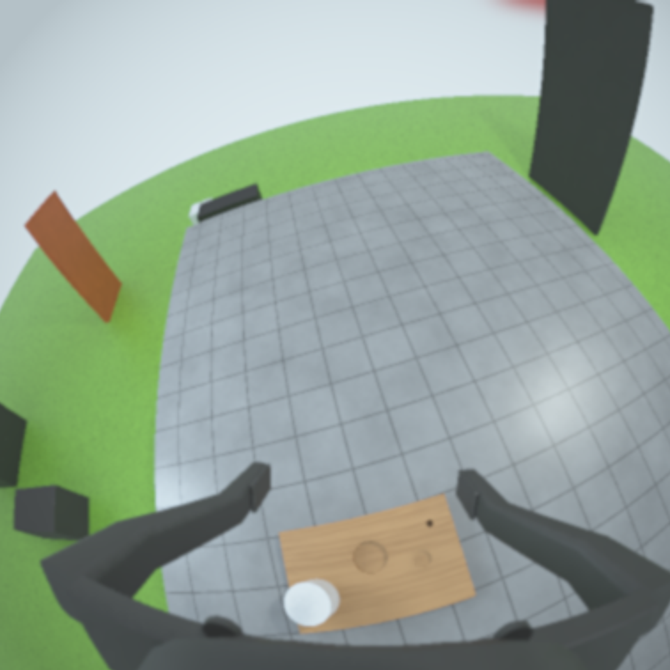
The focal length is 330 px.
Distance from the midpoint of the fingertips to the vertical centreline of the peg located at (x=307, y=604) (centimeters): 10.3
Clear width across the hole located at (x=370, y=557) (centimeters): 3.1
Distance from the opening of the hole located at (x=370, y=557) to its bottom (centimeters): 0.6
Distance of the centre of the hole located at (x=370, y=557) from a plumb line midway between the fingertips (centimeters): 4.1
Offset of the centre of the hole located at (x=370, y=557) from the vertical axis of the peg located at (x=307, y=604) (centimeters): 6.4
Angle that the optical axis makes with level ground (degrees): 52
